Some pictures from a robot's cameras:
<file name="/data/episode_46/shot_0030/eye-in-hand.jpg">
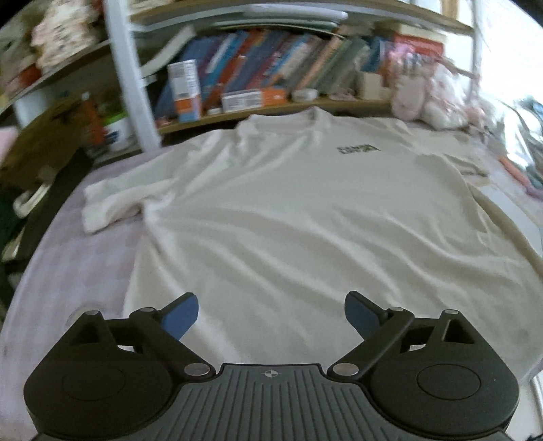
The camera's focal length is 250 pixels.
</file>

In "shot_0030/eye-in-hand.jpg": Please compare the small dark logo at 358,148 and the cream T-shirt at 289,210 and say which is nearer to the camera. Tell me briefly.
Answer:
The cream T-shirt.
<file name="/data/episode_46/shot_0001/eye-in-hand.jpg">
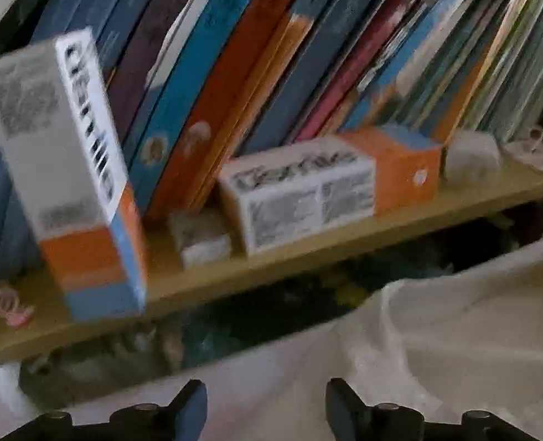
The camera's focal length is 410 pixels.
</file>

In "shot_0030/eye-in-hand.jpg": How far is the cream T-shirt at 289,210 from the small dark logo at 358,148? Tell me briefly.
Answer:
It comes to 8 inches.
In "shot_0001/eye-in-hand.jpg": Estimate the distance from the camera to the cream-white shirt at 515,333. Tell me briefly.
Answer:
It's 8 inches away.
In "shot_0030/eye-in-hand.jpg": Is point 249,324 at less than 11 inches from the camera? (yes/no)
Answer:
yes
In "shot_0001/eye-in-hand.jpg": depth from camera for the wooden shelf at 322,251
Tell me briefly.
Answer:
About 10 inches from the camera.
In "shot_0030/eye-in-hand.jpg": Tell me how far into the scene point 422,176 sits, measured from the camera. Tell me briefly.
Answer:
About 13 inches from the camera.
